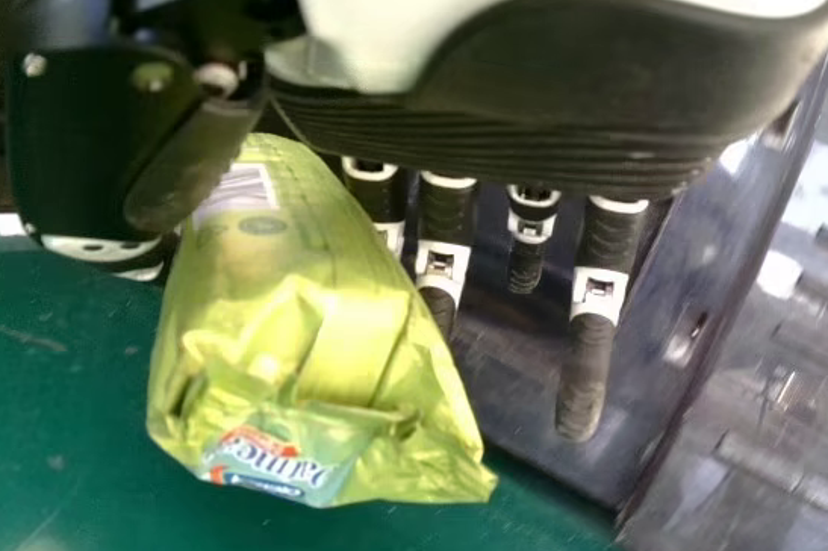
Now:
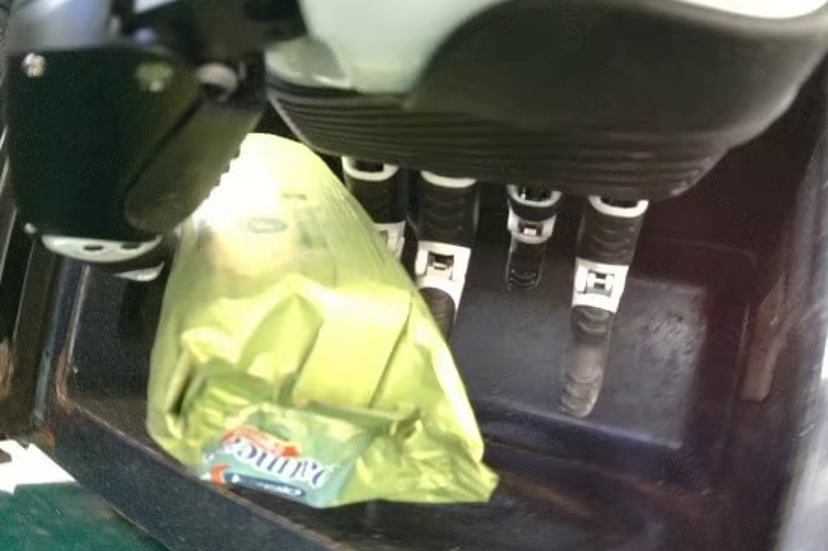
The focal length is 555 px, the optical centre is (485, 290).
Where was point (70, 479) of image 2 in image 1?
hidden
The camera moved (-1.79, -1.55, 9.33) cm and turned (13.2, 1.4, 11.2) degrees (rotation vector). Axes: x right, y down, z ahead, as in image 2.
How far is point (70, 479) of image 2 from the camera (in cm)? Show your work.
Same point in image 1: hidden, so can't triangulate
Depth ≈ 22.2 cm
